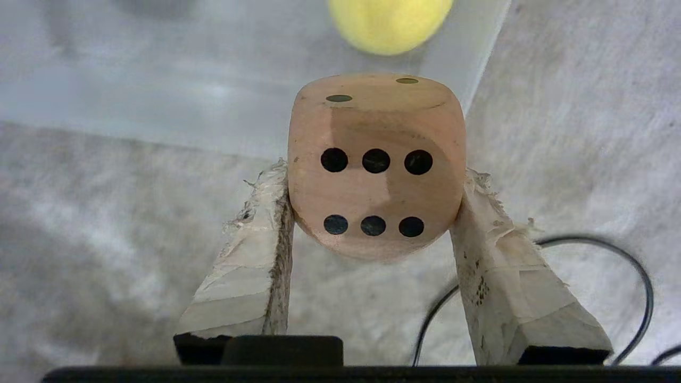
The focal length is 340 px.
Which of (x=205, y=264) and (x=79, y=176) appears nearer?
(x=79, y=176)

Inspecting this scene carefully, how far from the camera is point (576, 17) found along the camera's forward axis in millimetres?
219

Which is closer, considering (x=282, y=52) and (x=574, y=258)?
(x=282, y=52)

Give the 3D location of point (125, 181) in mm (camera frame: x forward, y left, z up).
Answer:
(288, 183, 11)

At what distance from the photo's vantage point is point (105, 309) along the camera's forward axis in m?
0.380

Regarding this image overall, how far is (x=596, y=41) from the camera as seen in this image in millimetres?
227

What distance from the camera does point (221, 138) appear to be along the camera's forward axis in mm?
268

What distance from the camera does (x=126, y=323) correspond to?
1.291 ft

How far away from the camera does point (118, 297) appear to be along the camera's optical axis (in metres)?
0.368

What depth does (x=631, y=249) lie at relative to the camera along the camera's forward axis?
330 mm

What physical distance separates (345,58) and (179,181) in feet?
0.561

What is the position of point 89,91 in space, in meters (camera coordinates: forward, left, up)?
(0.248, 0.184, 0.075)

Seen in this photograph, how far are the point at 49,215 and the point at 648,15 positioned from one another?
492 mm

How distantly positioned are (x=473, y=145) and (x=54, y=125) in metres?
0.327

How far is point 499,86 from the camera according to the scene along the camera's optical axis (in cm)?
24.3

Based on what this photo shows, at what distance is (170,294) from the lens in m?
0.366

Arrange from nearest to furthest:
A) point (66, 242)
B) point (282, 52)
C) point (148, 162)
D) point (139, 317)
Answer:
point (282, 52) → point (148, 162) → point (66, 242) → point (139, 317)

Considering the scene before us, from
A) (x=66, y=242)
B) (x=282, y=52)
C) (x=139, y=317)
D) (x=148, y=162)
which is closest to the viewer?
(x=282, y=52)

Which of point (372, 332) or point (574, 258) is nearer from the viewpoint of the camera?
point (574, 258)

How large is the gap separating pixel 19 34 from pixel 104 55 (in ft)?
0.172

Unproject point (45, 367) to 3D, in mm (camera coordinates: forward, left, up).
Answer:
(443, 386, -226)

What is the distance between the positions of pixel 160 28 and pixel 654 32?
330mm

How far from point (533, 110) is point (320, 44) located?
0.539 feet
